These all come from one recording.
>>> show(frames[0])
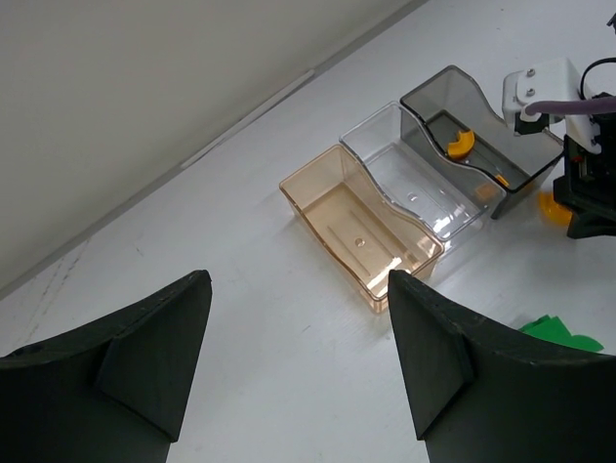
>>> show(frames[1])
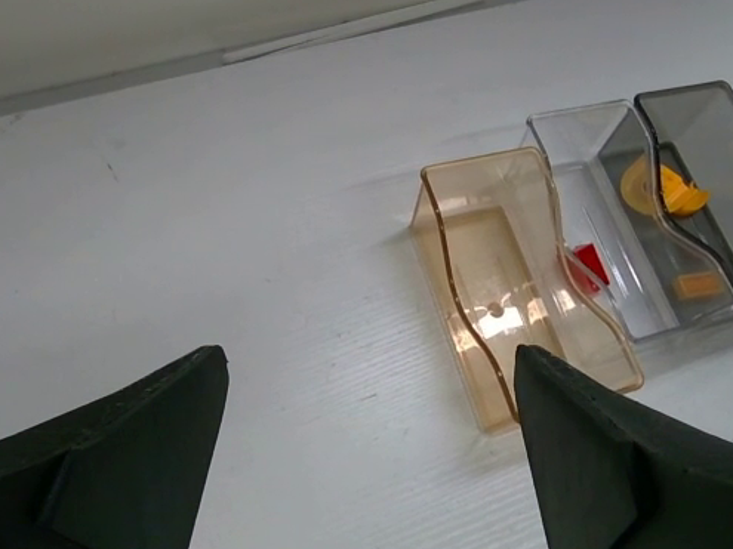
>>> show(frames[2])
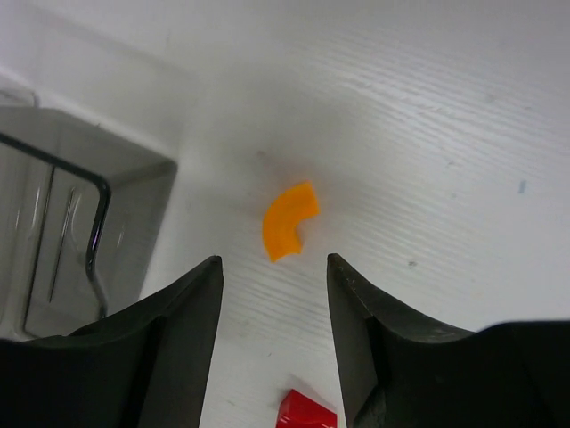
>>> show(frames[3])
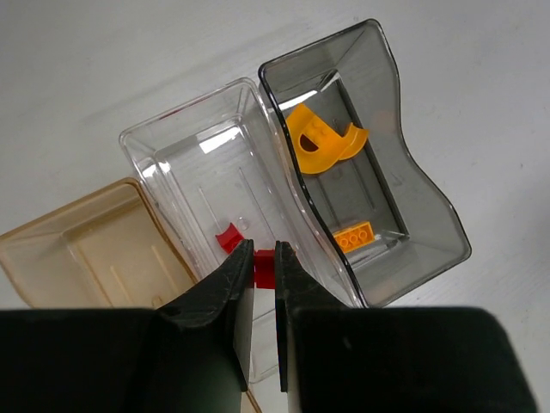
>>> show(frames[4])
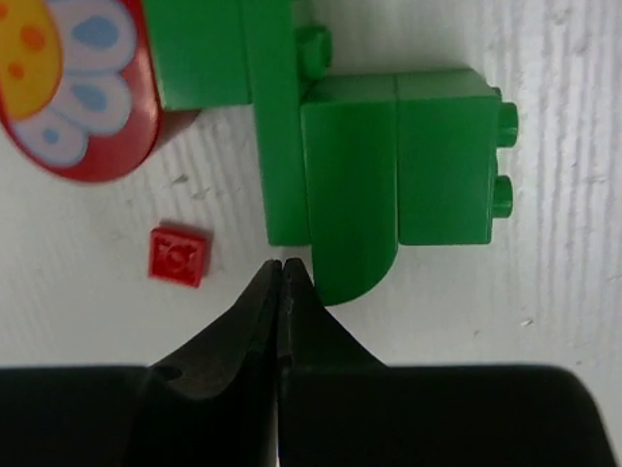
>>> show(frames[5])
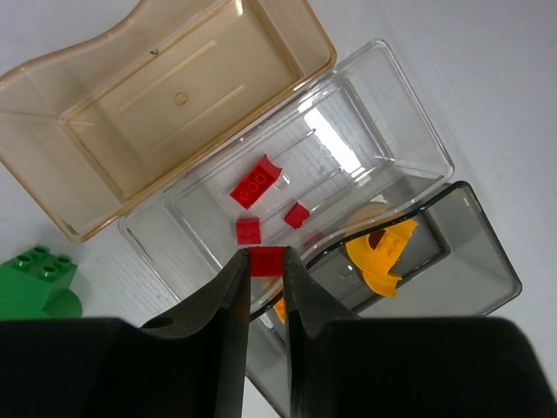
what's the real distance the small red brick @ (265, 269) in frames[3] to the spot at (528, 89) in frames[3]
30.2 cm
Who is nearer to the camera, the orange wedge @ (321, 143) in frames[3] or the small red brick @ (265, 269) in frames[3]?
the small red brick
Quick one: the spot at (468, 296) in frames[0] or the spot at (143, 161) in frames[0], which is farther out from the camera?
the spot at (143, 161) in frames[0]
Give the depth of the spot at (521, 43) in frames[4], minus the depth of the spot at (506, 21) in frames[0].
-41.6 cm
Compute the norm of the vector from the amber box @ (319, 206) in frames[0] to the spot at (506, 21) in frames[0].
38.8 cm
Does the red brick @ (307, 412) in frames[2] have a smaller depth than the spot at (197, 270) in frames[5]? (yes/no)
yes
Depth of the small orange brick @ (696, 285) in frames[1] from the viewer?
38.9 cm
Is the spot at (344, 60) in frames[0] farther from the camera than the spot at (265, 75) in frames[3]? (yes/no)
yes
